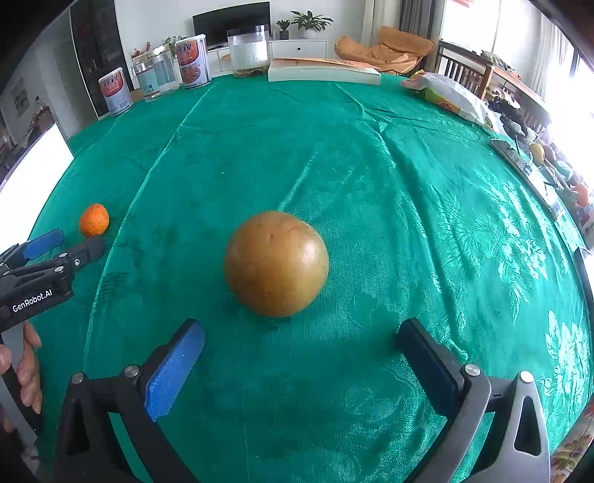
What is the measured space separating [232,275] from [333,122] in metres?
0.209

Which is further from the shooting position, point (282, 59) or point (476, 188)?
point (282, 59)

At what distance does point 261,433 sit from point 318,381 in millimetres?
39

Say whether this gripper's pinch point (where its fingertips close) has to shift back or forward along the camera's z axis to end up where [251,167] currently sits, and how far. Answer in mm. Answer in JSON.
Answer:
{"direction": "forward", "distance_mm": 46}

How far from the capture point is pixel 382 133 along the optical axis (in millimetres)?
209

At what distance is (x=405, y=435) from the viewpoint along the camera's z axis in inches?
3.06

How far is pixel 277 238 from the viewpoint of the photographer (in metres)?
0.085

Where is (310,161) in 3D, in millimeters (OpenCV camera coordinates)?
(8, -78, 178)

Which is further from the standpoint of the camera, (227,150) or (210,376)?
(227,150)

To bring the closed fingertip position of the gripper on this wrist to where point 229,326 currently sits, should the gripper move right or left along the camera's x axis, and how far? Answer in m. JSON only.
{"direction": "left", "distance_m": 0.037}

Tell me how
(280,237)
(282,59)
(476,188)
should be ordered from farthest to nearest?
(282,59)
(476,188)
(280,237)

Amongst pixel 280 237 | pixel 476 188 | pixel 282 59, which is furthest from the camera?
pixel 282 59

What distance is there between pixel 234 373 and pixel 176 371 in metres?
0.031

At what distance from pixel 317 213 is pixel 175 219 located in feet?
0.340

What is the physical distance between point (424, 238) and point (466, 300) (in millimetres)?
51

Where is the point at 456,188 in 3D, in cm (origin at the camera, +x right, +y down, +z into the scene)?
(14.1, -6.0, 16.6)

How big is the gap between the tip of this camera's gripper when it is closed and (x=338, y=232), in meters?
0.057

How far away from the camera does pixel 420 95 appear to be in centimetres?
29.3

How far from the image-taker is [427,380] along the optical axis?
7.2cm

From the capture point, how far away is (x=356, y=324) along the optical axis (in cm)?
11.0

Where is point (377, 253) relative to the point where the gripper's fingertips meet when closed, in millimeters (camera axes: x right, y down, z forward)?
(45, -38, 3)

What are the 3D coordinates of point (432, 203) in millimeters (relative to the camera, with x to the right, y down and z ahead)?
(103, -40, 154)

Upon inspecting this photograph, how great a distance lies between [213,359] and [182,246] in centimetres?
7.6

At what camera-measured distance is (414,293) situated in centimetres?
11.8

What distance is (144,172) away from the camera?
0.184 metres

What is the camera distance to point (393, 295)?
11.8cm

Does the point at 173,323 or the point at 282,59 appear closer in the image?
the point at 173,323
